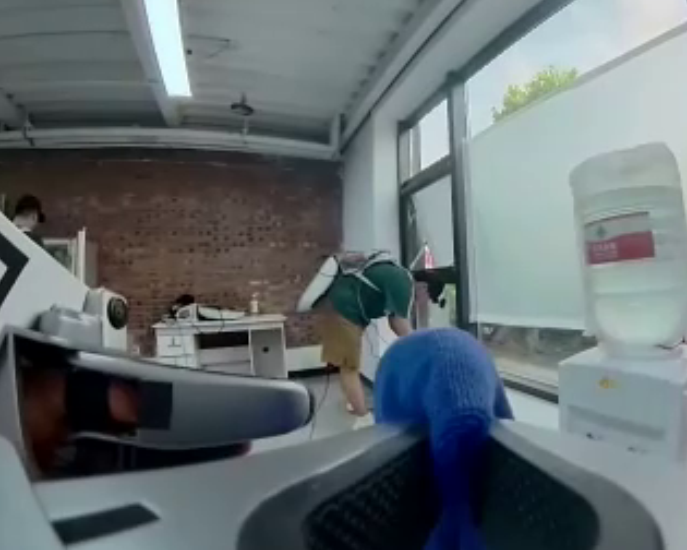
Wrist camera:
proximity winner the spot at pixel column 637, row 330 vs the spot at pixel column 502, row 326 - the spot at pixel column 637, row 330
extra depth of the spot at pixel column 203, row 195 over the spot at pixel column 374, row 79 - 3.3 feet
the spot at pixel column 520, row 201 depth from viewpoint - 5.4 feet
